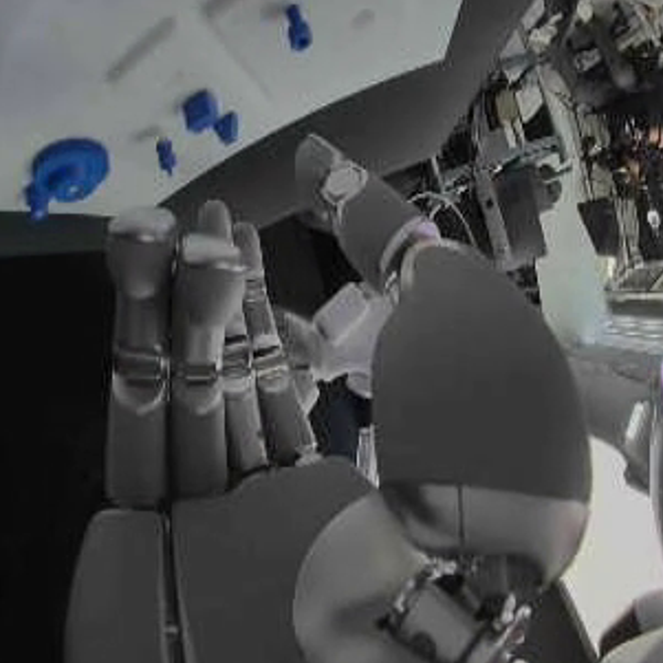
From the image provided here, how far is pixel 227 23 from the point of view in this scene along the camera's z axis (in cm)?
11.8

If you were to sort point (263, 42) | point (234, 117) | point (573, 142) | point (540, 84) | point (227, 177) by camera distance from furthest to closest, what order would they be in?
point (573, 142) → point (540, 84) → point (227, 177) → point (234, 117) → point (263, 42)

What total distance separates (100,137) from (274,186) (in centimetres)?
31.3

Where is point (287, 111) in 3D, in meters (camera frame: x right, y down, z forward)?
(-0.040, -0.162, 0.239)

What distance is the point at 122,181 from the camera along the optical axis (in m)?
0.224

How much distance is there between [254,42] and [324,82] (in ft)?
0.294

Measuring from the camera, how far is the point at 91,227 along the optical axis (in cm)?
28.4

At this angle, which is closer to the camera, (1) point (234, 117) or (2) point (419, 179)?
(1) point (234, 117)

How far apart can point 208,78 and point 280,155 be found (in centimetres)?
19.5

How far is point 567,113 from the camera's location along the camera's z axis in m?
2.098

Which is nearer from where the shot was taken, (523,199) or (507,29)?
(507,29)

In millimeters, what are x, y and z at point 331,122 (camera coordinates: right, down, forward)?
(1, -190, 301)

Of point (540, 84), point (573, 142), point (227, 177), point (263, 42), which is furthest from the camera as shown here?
point (573, 142)

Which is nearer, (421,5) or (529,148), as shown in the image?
(421,5)

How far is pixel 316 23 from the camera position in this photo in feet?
0.457

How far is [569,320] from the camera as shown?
2834 mm

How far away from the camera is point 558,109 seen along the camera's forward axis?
209.3 centimetres

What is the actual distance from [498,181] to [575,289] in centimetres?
252.3

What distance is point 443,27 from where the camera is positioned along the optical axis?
0.581ft

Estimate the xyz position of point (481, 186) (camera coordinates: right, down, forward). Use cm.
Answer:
(68.1, -50.8, 116.3)

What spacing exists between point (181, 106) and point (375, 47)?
15.3 cm

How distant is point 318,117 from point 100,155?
8.38 inches

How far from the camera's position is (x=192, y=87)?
15.5 centimetres
